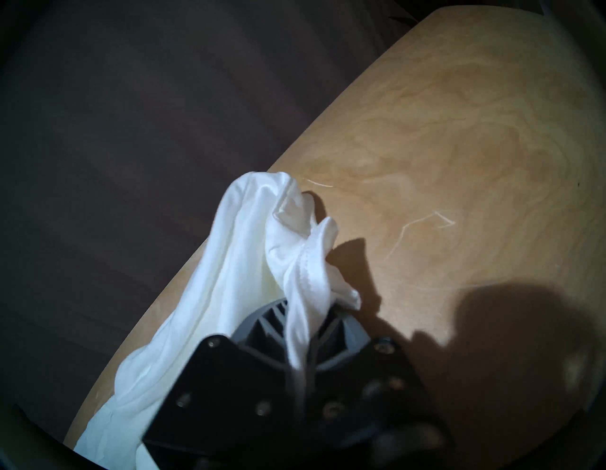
> Determine the distance from the spot at pixel x=310, y=286 to the spot at pixel x=169, y=196. (in centimeters)
~69.3 centimeters
> Can you estimate how far the spot at pixel x=452, y=59 is from the spot at pixel x=398, y=84 in centimeters?
~5.6 centimeters
> Which is the far one, the spot at pixel x=452, y=59 or the spot at pixel x=169, y=196?
the spot at pixel x=169, y=196
> Find the real distance, not the image one, between the spot at pixel x=162, y=372 and the spot at pixel x=110, y=198. (in centimeters)
~64.6 centimeters
> Pick the nearer of the spot at pixel x=110, y=198 and the spot at pixel x=162, y=372.
the spot at pixel x=162, y=372
> What's the depth to the spot at pixel x=420, y=361 in centimeters?
~8.5 centimeters
